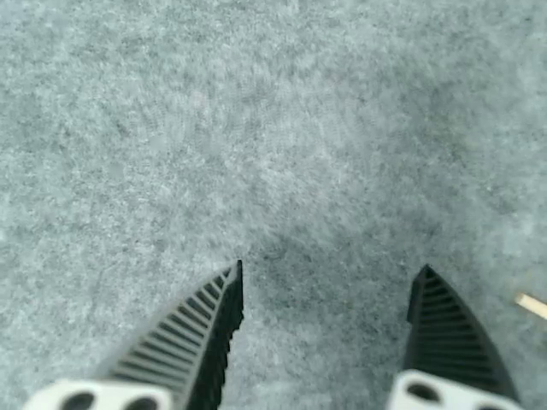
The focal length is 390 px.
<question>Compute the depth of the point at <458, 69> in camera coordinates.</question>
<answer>6.1 inches</answer>
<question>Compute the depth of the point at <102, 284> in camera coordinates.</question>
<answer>5.8 inches</answer>
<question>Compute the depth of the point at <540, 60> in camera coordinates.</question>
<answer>6.2 inches</answer>
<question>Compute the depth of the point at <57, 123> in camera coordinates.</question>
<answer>6.0 inches</answer>
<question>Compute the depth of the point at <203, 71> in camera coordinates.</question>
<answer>6.1 inches</answer>
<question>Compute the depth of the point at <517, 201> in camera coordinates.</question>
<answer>6.0 inches</answer>
